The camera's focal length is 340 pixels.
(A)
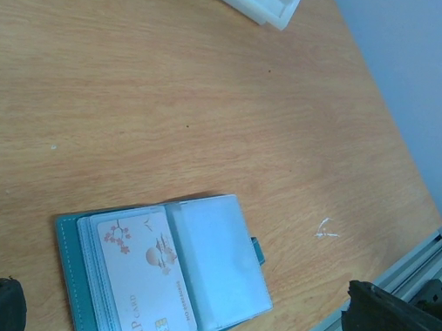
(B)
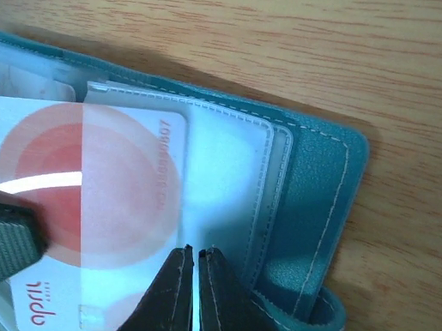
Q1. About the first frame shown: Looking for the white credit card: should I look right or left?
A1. Left.

